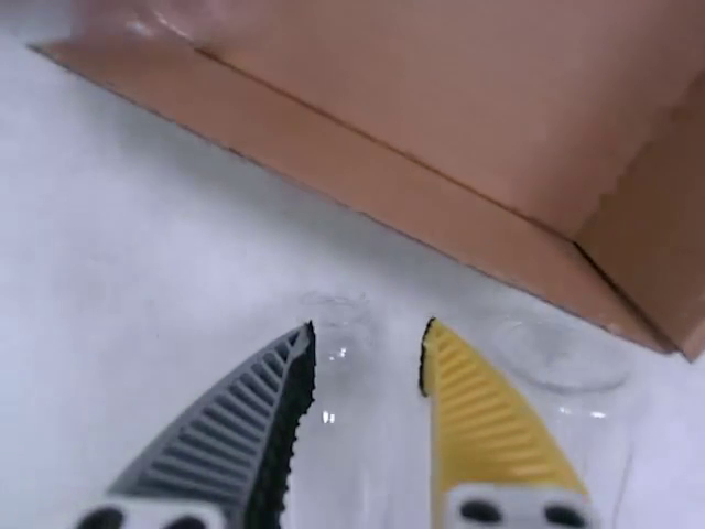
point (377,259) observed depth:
14.1 centimeters
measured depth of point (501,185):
13.1 centimeters
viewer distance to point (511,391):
10.2 centimeters
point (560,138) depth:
12.6 centimeters
